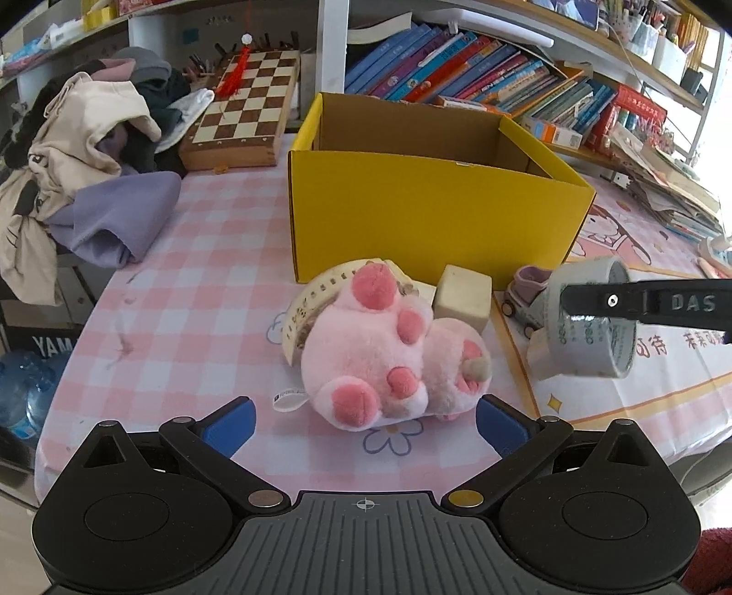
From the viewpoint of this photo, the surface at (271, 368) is 23 centimetres away.
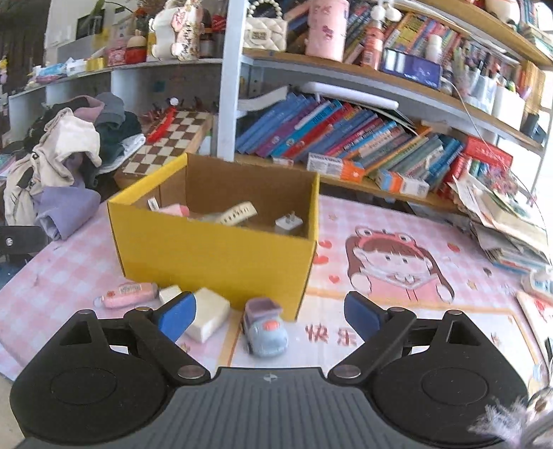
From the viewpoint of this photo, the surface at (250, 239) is 25 centimetres away.
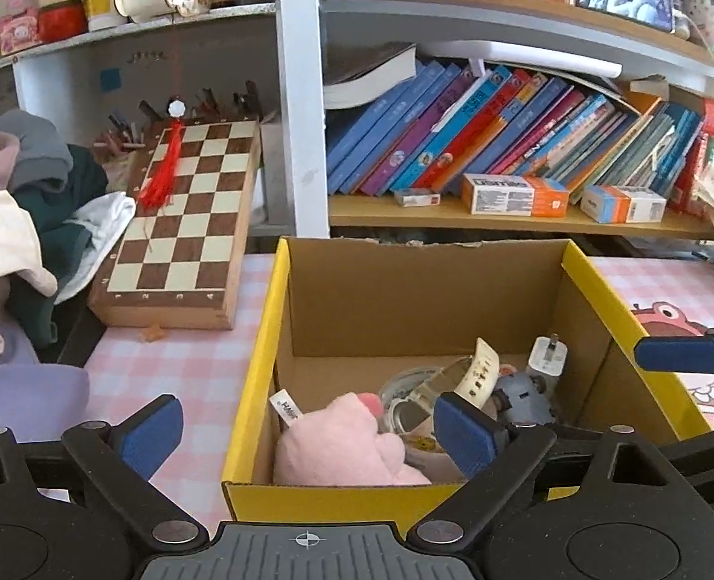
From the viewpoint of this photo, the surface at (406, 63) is 49 centimetres away.
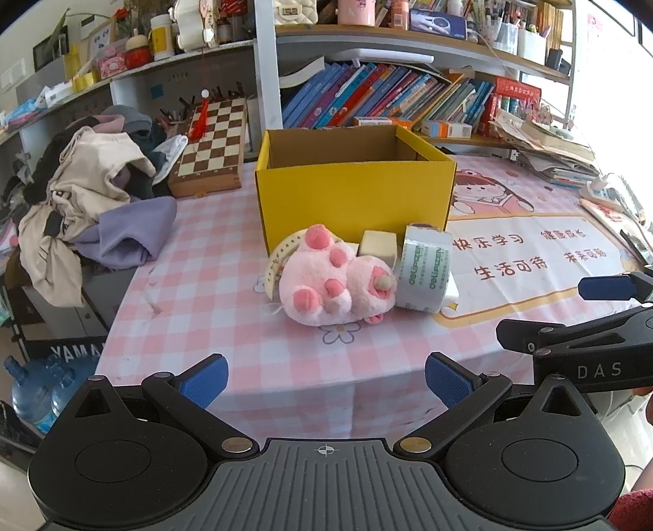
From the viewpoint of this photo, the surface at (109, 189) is 38 centimetres away.
